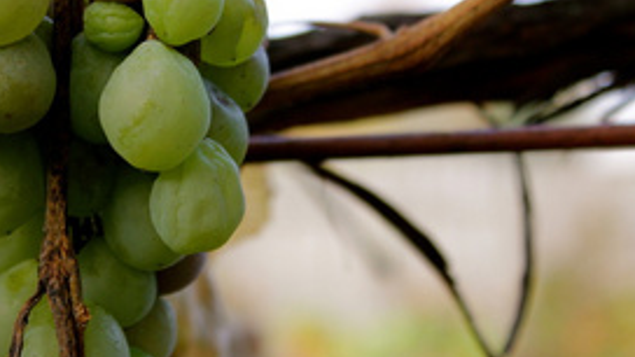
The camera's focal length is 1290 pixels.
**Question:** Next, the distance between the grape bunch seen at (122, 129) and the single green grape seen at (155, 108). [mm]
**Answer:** 6 millimeters

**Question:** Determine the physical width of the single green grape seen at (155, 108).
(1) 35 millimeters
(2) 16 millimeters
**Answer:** 2

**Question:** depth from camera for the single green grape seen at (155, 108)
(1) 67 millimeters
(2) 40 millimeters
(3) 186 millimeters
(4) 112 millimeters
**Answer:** 3

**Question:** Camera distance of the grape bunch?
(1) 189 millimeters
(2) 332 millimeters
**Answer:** 1

